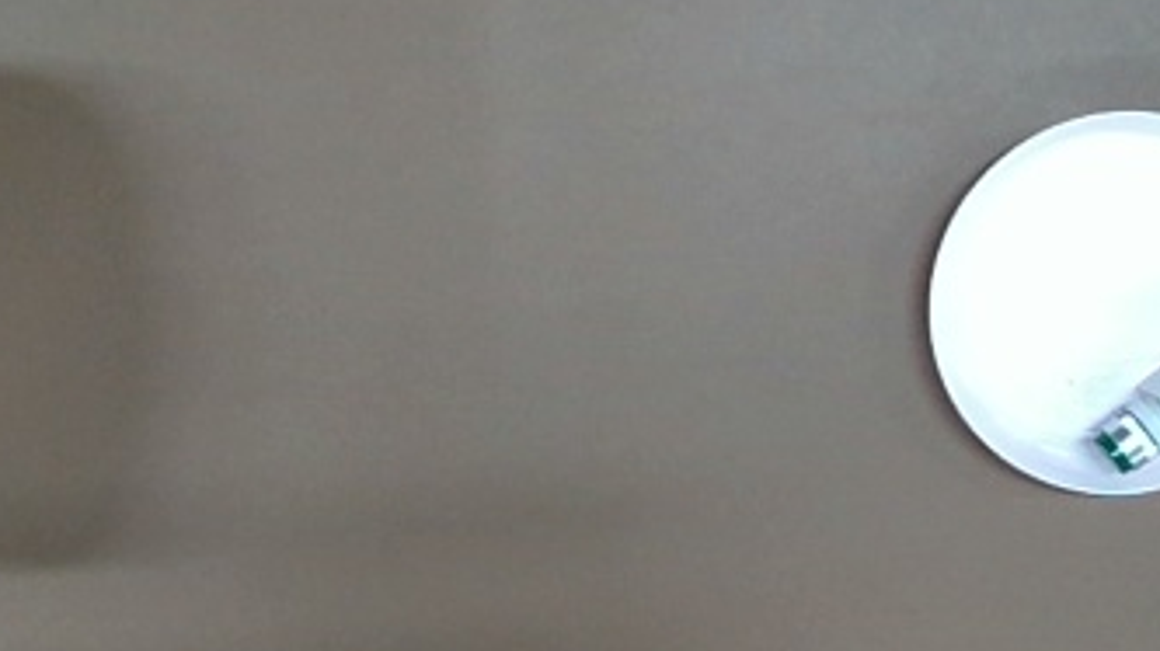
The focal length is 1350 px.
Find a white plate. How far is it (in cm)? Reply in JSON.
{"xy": [1130, 238], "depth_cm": 65.4}
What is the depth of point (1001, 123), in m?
0.655
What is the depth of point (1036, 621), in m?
0.687
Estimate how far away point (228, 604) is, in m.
0.703
